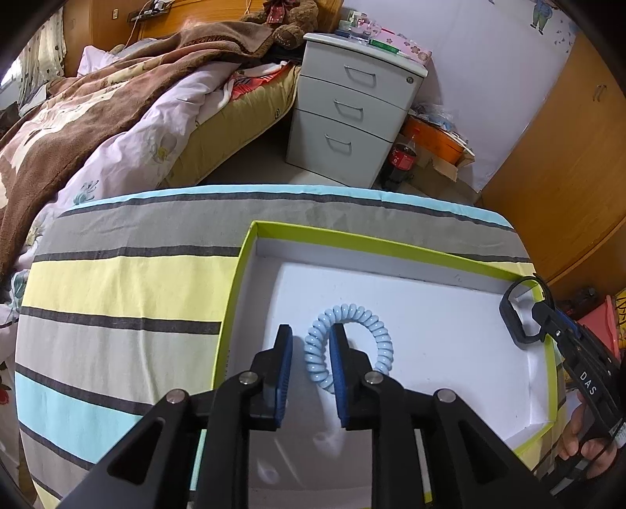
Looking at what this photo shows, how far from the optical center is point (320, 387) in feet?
0.394

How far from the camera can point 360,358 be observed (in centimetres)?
9.5

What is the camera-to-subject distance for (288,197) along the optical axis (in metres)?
0.187

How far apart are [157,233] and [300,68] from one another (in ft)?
2.752

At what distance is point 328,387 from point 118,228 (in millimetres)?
190

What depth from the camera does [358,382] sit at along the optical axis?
8.0 centimetres

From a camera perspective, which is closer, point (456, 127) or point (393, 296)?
point (393, 296)

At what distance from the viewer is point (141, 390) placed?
0.328 ft

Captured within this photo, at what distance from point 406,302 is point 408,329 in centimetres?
2.0

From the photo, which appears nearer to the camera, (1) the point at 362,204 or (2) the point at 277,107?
(1) the point at 362,204

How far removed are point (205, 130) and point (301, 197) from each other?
1.513ft

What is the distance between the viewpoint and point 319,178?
96.3cm

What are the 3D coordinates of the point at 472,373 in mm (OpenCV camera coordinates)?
(124, 79, 140)

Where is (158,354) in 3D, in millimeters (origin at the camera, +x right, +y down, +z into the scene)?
(-87, 49, 113)

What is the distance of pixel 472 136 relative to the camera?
0.893 metres

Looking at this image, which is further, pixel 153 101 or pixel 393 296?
pixel 153 101

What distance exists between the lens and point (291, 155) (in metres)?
0.930
